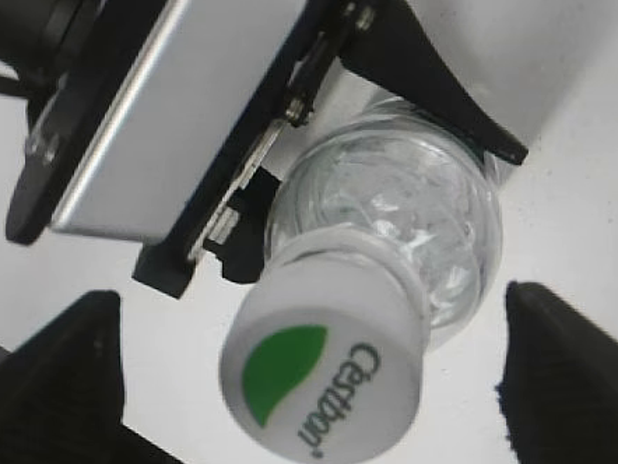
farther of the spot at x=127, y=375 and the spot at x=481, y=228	The spot at x=127, y=375
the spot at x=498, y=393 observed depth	29 centimeters
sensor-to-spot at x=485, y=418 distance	29 centimeters
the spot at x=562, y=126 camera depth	25 centimeters
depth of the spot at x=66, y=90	14 centimeters
